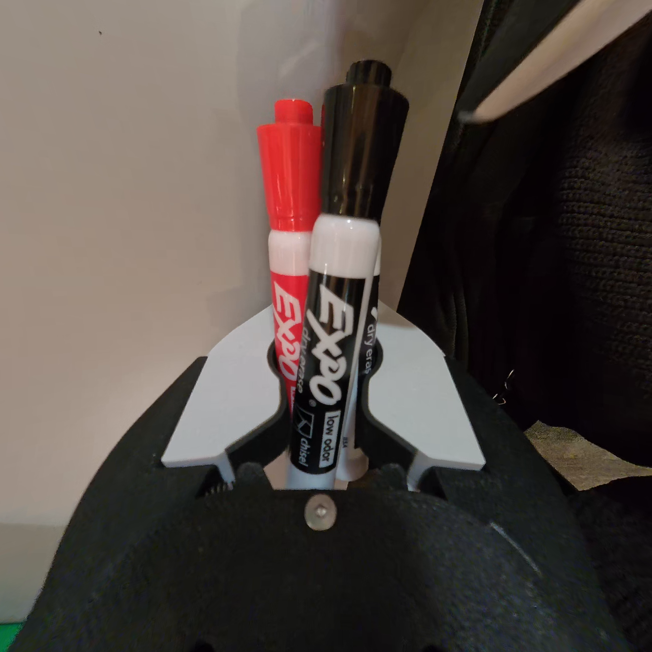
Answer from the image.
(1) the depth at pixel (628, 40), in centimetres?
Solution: I'd estimate 15.5 cm.
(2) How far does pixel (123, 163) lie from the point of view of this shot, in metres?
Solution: 0.120 m.
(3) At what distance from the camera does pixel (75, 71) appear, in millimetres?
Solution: Looks like 108 mm.
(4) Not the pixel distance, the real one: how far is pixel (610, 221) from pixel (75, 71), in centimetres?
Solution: Just about 25.7 cm.
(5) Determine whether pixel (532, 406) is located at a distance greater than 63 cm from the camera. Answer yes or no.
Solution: no
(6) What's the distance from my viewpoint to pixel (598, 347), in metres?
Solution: Approximately 0.165 m.
